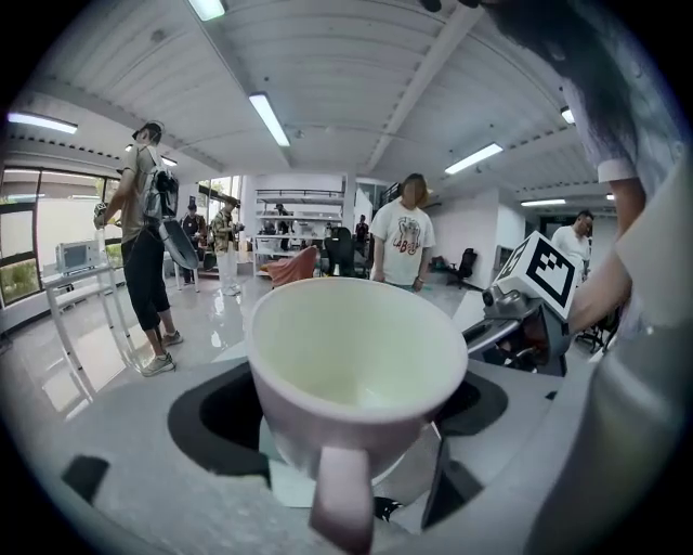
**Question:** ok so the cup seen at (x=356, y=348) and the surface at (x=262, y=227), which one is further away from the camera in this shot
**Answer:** the surface at (x=262, y=227)

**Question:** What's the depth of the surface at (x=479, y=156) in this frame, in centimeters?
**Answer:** 170.6 centimeters

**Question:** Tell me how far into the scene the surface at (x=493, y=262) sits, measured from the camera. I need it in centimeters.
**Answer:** 334.3 centimeters

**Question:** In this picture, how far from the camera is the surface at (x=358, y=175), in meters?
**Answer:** 3.547 meters

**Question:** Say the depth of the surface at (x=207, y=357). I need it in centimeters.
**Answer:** 111.0 centimeters

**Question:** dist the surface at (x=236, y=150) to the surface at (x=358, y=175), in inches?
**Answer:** 109.6 inches

